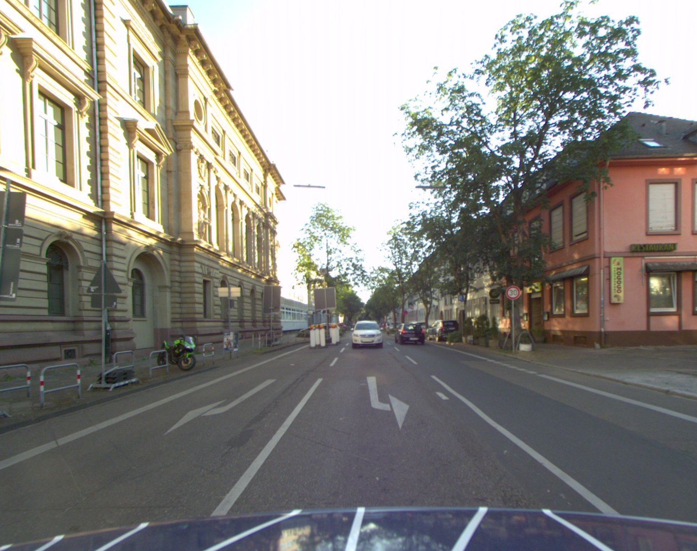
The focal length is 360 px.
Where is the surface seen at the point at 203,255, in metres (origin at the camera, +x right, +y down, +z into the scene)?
(-7.89, -0.97, 20.30)

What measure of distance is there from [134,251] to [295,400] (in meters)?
12.1

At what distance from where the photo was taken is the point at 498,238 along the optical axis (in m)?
16.7

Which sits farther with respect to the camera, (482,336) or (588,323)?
(482,336)

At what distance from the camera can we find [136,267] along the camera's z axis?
1715 centimetres

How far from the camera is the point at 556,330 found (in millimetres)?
18881

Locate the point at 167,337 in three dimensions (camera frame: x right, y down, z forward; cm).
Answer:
(-895, 313, 1798)

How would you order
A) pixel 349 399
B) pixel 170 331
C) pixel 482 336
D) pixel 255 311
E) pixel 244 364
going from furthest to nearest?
pixel 255 311, pixel 482 336, pixel 170 331, pixel 244 364, pixel 349 399

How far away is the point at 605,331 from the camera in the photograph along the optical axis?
50.4ft

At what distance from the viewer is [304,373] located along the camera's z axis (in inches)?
462

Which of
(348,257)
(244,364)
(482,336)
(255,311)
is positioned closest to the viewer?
(244,364)

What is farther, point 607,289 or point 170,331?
point 170,331

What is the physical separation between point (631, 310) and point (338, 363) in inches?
518

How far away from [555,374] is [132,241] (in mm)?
16860

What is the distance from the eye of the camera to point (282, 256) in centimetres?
4577

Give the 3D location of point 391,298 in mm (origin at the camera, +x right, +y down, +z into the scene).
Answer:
(6619, 3643, 55325)

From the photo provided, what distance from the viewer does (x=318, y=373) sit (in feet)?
38.9

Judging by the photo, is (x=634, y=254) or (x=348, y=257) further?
(x=348, y=257)

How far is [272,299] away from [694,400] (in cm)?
2273

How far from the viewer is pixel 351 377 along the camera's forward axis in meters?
10.5

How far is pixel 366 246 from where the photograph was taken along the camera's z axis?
124ft

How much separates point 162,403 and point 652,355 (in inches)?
650

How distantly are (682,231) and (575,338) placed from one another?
6218 millimetres
